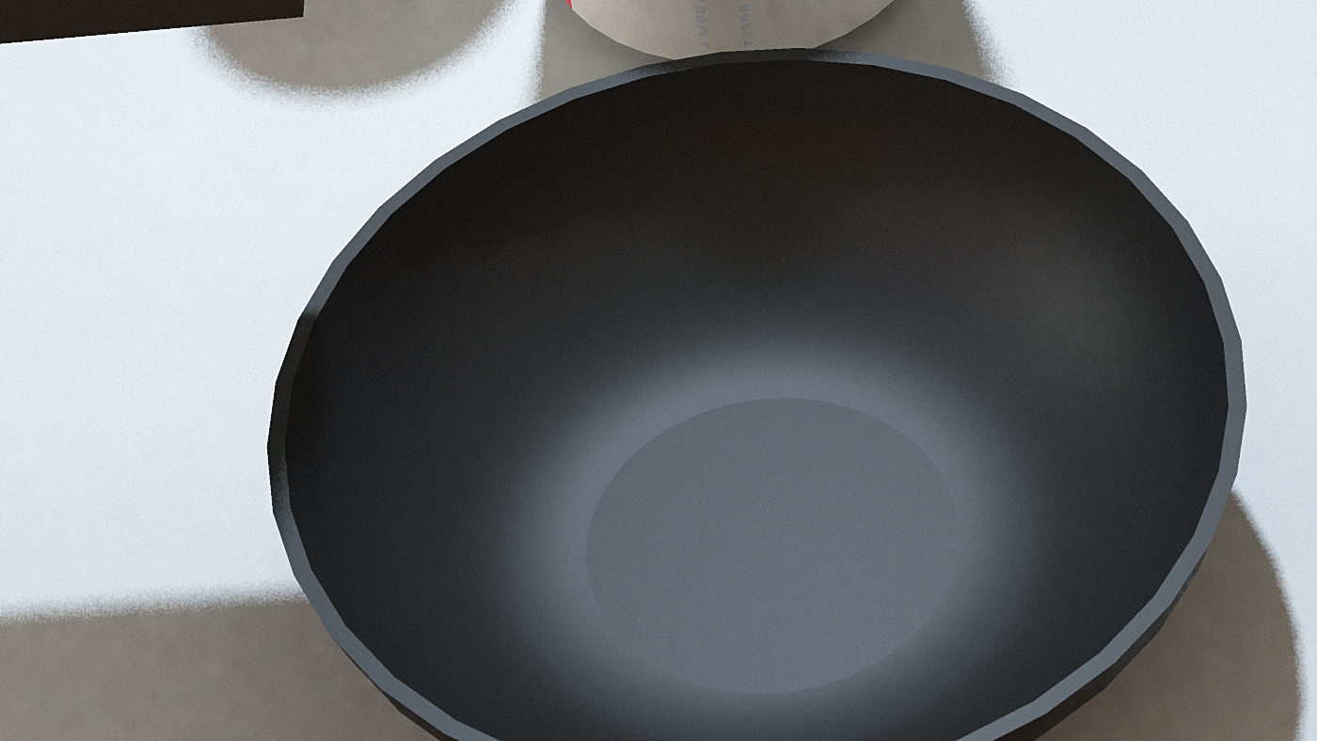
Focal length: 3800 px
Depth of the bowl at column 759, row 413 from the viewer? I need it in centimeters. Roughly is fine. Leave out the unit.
69
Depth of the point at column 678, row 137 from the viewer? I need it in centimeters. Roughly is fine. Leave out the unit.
70
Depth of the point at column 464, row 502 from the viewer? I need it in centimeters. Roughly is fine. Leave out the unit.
67
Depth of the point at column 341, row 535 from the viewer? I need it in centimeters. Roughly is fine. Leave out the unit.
65
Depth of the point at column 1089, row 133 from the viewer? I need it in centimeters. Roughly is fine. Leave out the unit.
67
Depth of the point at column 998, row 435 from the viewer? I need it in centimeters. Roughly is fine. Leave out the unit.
68
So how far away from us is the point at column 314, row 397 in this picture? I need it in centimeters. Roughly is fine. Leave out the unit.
66
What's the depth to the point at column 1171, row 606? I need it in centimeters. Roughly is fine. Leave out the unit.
60
